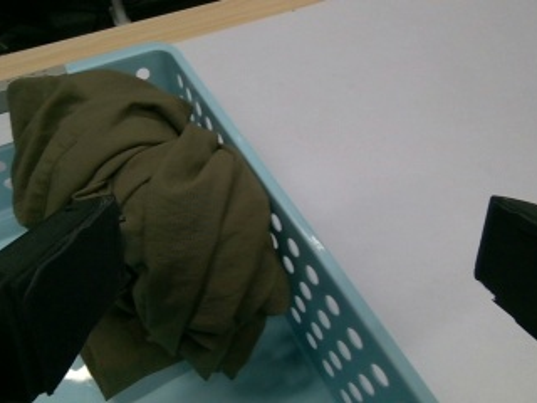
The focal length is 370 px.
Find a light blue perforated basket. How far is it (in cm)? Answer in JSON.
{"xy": [319, 284], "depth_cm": 15.0}
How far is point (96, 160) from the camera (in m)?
0.14
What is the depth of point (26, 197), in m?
0.15
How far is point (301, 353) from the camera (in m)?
0.20
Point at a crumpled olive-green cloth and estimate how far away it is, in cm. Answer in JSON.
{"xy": [168, 193], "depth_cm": 12.9}
